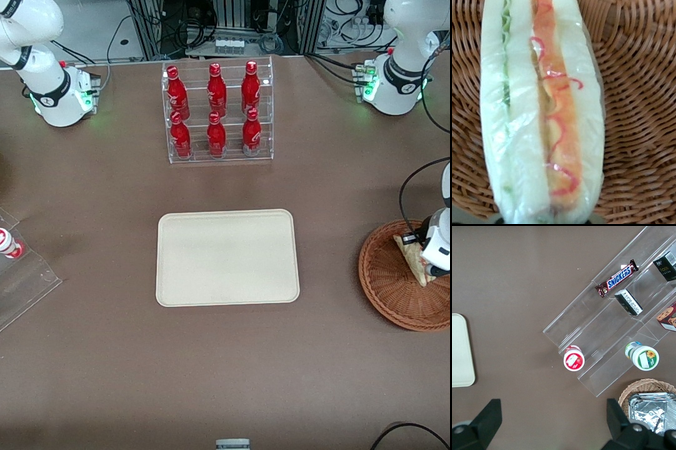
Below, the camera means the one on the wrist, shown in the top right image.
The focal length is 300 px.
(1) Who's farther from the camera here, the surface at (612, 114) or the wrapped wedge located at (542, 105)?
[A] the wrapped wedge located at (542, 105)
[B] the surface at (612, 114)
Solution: B
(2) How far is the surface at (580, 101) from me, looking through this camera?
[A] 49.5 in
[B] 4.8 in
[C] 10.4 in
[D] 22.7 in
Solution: B
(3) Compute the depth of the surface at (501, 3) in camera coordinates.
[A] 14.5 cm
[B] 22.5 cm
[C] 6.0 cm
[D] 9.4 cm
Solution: A
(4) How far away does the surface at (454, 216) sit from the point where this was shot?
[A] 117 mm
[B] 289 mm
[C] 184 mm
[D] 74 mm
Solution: B
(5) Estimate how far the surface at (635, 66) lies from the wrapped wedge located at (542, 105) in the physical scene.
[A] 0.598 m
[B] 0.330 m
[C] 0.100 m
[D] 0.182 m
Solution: C
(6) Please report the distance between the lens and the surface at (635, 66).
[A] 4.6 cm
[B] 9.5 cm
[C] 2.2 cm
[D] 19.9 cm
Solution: D
